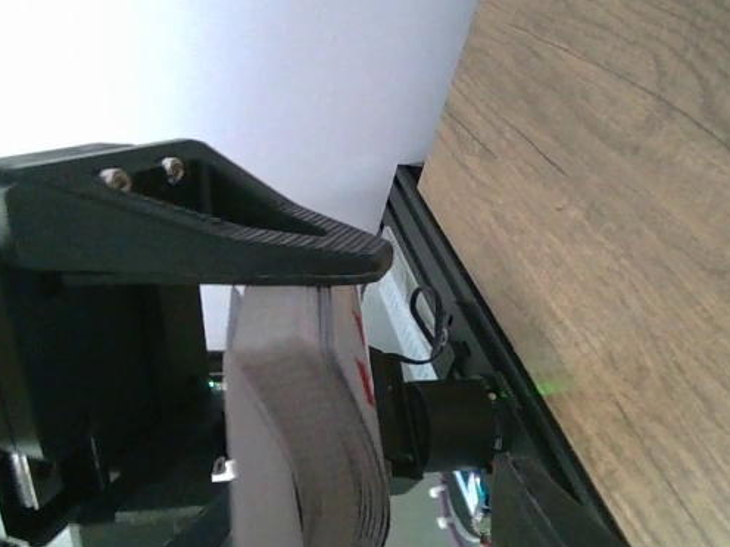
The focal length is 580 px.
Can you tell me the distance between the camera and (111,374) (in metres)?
0.154

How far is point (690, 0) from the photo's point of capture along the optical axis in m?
0.268

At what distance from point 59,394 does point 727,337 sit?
9.94 inches

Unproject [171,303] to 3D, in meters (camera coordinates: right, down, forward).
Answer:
(-0.058, 0.009, 0.173)

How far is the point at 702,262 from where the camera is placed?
256 mm

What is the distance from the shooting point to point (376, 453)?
9.6cm

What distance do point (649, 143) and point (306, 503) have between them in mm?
271

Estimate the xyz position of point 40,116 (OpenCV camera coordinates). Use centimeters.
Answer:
(-28.0, -13.5, 50.3)

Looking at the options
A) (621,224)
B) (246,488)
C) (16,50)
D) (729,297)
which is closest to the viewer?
(246,488)

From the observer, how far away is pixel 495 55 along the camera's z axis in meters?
0.436

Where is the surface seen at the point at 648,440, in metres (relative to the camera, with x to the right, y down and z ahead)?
(0.142, 0.084, 0.280)

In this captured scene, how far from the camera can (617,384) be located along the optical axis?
0.992ft

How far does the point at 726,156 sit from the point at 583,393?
14.9cm

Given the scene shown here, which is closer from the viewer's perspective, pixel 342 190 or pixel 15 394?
pixel 15 394

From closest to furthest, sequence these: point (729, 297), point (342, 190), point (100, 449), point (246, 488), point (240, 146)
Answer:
point (246, 488), point (100, 449), point (729, 297), point (240, 146), point (342, 190)

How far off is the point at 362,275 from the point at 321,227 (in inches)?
0.79

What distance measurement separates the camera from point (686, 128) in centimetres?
26.7

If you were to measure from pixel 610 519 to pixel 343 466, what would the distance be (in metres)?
0.268

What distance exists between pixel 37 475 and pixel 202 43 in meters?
0.432

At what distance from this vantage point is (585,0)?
341mm

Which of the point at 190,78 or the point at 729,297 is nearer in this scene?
the point at 729,297

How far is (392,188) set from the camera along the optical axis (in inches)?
24.76
